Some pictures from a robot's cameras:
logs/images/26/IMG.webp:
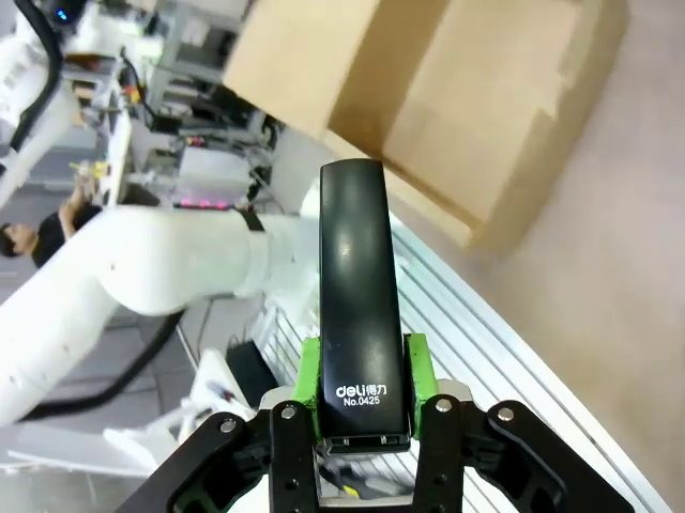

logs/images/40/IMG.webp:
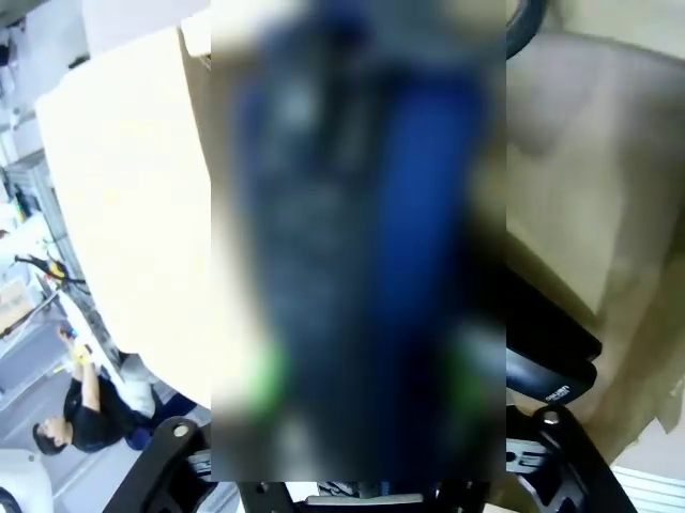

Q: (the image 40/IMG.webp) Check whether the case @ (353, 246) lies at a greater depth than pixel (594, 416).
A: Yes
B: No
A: B: No
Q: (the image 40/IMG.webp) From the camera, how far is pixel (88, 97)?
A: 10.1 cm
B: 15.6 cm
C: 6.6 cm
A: B: 15.6 cm
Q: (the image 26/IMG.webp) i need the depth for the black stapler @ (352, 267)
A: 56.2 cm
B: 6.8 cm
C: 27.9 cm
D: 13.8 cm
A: D: 13.8 cm
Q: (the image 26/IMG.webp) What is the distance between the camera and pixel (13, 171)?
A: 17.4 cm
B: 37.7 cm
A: B: 37.7 cm
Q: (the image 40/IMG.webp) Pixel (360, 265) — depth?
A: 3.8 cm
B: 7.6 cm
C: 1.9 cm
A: B: 7.6 cm
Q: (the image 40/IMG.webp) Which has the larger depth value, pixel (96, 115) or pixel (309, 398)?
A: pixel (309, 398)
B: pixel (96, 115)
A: B: pixel (96, 115)
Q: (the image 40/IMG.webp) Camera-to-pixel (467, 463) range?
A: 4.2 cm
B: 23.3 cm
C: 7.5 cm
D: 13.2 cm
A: C: 7.5 cm
